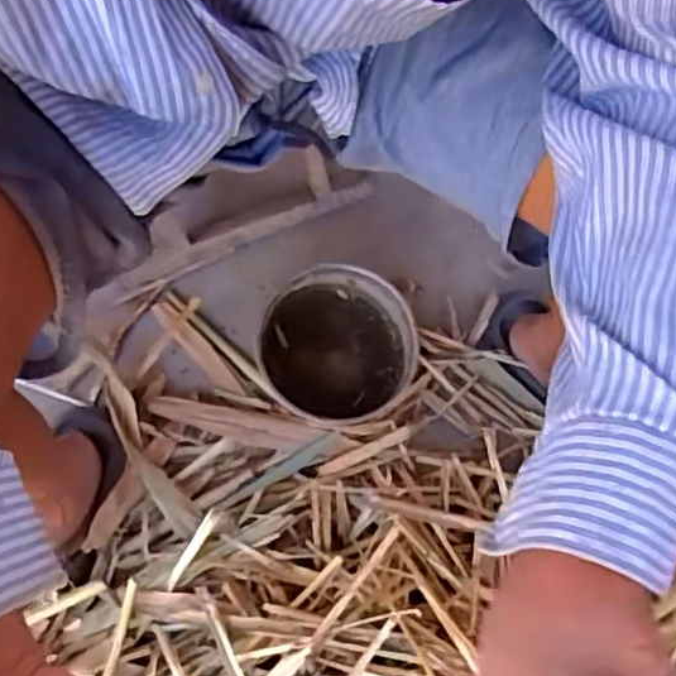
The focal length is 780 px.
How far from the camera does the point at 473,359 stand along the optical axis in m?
0.848

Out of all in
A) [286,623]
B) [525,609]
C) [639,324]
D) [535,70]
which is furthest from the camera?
[286,623]

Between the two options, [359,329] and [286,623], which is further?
[359,329]

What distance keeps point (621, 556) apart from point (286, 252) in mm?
640

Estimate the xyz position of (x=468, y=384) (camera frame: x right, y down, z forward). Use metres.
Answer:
(0.141, 0.051, 0.848)

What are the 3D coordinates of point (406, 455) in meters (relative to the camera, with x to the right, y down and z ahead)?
(0.071, 0.122, 0.815)

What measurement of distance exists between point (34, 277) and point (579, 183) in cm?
30.8

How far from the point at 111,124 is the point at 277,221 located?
42.3 centimetres

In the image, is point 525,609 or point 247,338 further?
point 247,338

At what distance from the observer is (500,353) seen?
2.784 feet

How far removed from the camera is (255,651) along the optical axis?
716 mm

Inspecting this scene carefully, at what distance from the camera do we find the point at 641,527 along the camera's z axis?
29.0 cm

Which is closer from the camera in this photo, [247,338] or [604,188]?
[604,188]

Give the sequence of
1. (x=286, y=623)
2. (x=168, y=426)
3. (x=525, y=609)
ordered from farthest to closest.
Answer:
(x=168, y=426) → (x=286, y=623) → (x=525, y=609)

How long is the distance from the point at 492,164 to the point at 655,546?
0.285m

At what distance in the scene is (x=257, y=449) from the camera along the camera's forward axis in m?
0.814

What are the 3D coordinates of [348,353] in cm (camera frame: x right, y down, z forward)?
(1.1, 1.6, 84.2)

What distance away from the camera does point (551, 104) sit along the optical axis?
1.245ft

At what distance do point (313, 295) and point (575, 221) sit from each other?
51.0 centimetres

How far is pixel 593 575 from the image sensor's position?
279 mm

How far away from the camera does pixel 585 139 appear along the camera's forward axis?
0.360 m

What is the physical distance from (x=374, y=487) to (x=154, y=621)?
245mm

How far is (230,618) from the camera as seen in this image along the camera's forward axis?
2.325ft
